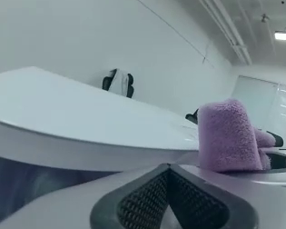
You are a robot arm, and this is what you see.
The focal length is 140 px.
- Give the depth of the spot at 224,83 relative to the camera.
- roughly 3.23 m
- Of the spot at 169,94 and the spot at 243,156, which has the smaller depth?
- the spot at 243,156
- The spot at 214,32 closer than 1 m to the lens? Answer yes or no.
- no
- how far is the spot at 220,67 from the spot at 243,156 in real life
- roughly 3.57 m
